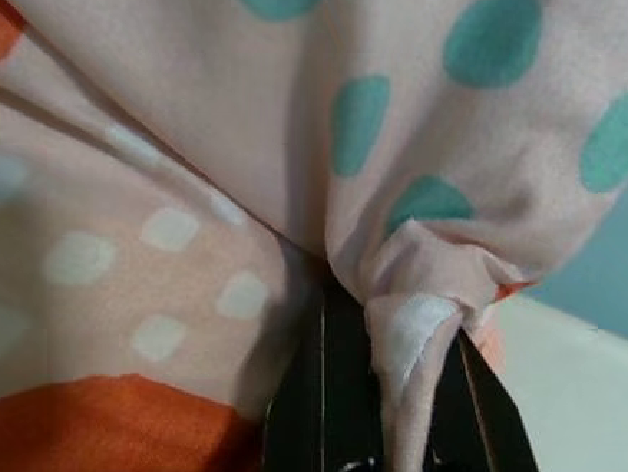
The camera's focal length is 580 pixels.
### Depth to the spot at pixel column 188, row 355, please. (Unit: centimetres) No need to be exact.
9 cm

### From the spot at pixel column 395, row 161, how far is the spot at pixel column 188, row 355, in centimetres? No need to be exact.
4 cm

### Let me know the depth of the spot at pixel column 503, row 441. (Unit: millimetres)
66 mm

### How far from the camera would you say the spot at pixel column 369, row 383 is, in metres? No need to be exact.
0.07 m

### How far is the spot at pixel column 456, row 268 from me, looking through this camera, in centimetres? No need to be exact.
8 cm

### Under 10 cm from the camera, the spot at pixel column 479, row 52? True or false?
True

